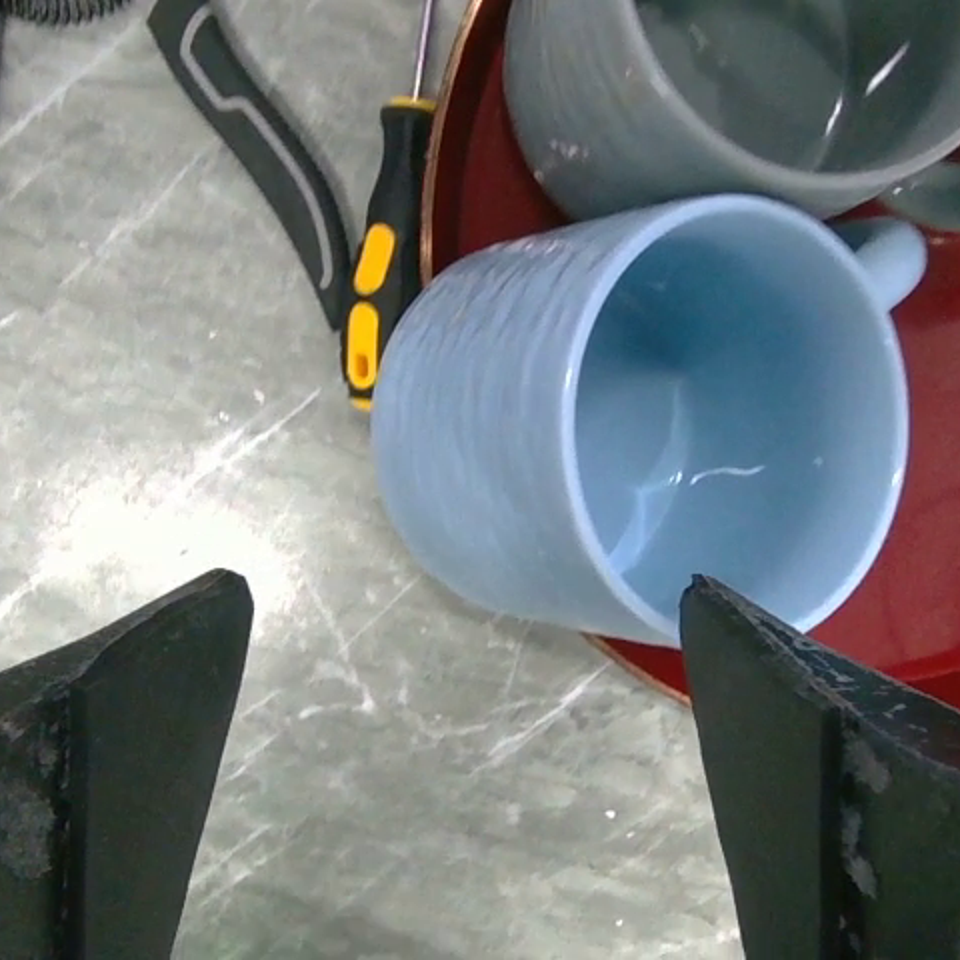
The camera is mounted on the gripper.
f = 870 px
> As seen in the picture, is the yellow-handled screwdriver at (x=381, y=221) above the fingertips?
Yes.
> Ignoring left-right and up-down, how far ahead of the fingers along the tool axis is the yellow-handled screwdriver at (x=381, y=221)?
12.1 centimetres.
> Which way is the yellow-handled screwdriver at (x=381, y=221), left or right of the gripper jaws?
Left.
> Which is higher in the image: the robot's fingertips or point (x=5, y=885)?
The robot's fingertips.
